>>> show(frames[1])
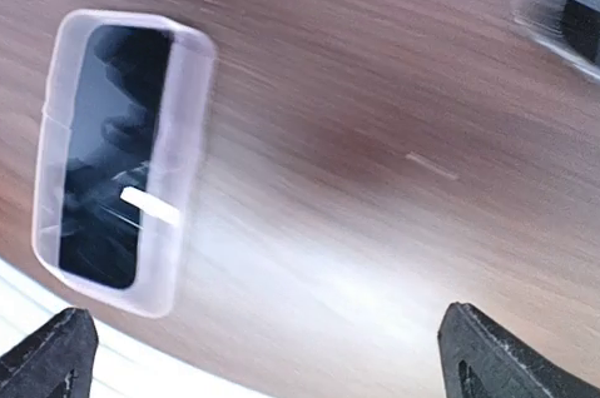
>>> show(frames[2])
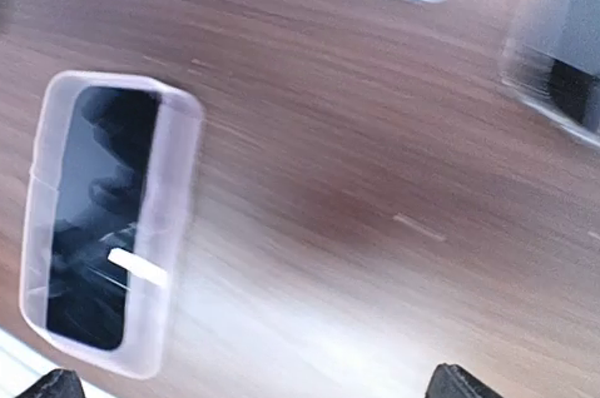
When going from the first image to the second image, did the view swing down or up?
Up
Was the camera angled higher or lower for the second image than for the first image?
Higher
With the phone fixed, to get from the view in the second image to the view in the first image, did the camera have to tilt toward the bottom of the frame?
Yes
